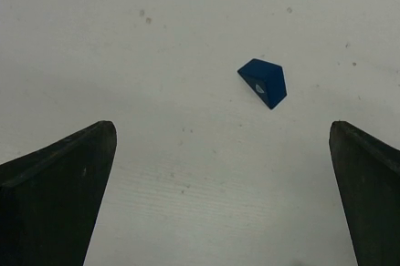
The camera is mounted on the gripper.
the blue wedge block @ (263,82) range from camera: 14.6 inches
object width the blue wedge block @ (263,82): 1.5 inches
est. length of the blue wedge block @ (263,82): 2.2 inches
